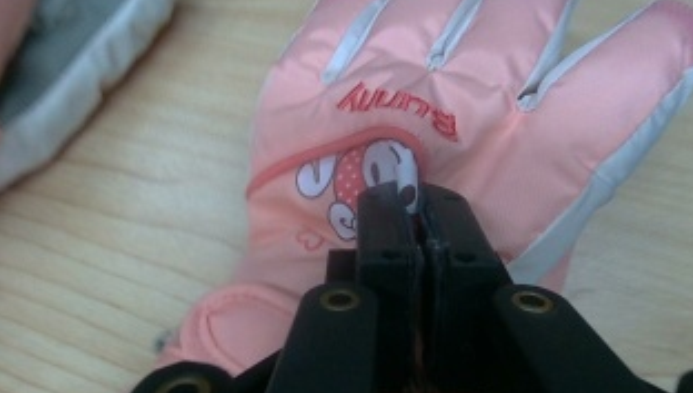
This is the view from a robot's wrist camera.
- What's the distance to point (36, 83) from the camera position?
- Approximately 15 cm.
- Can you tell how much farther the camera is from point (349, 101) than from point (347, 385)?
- Approximately 7 cm.
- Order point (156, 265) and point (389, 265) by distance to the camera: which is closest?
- Point (389, 265).
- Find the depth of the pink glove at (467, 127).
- Approximately 12 cm.
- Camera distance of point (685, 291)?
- Approximately 14 cm.
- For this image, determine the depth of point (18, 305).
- Approximately 14 cm.
